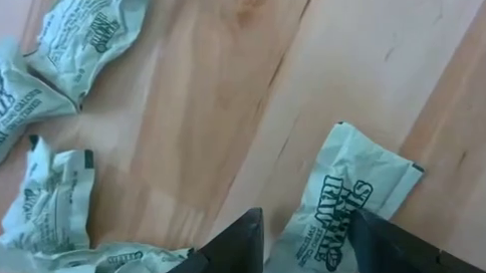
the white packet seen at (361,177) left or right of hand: Right
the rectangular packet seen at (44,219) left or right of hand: Left
